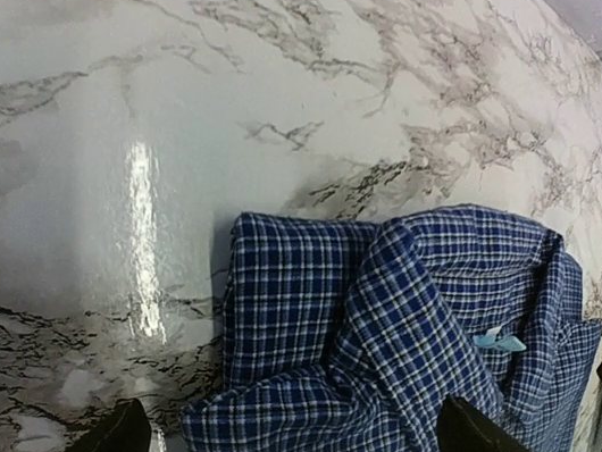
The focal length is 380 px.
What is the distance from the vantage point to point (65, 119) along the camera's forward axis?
0.350 ft

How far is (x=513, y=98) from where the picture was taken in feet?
0.85

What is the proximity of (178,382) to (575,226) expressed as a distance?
0.37 m

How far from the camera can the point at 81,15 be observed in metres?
0.11

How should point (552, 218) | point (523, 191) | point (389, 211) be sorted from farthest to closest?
point (552, 218) → point (523, 191) → point (389, 211)

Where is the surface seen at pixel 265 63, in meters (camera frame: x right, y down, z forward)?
(-0.014, -0.067, 0.147)

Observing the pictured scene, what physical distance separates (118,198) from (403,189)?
0.422ft

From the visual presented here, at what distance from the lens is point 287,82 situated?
15.2 cm

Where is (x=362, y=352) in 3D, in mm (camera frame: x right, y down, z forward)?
(20, 41, 119)

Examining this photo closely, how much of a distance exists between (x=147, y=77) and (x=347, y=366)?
122 millimetres

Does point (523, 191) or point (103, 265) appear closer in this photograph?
point (103, 265)

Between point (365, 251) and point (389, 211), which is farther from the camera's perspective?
point (389, 211)

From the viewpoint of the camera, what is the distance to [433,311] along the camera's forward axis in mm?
125

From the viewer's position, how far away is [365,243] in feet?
0.44

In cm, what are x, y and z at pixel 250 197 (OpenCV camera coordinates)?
(-1.9, -1.1, 14.0)

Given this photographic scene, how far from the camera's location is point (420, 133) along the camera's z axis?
192 mm

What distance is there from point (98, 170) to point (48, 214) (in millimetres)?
22

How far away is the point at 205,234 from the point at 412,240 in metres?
0.07

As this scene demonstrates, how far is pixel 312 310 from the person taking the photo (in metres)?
0.12

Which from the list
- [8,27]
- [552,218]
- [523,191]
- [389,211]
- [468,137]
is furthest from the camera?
[552,218]

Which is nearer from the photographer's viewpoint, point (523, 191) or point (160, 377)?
point (160, 377)

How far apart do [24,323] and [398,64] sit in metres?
0.20

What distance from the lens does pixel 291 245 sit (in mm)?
122
